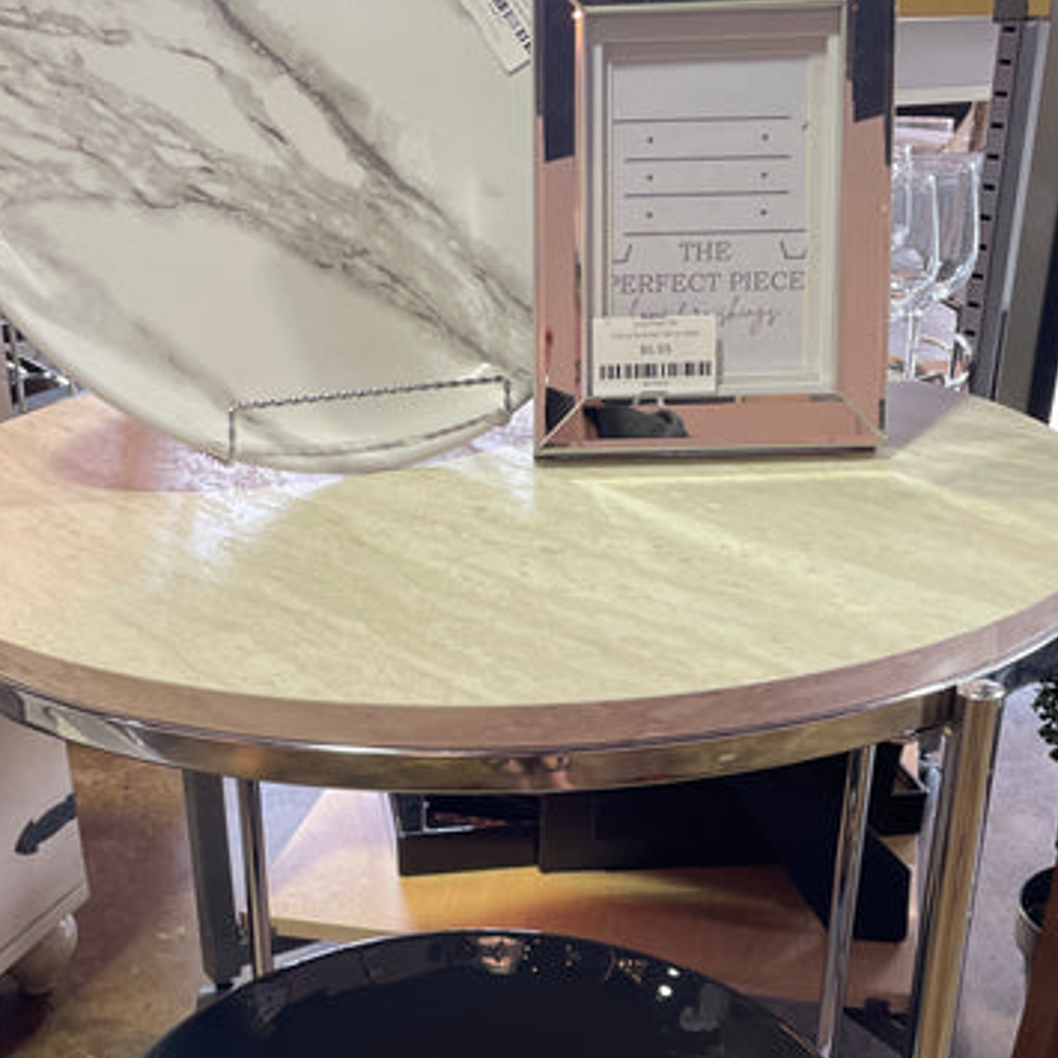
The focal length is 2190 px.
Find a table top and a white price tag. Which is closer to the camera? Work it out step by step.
Table top: at (493, 591), depth ≈ 94.3 cm
White price tag: at (654, 359), depth ≈ 105.2 cm
Compare the depths: 94.3 < 105.2
Closer to the camera: table top
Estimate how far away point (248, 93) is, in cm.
107.9
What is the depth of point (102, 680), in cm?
88.6
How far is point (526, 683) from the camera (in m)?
0.86
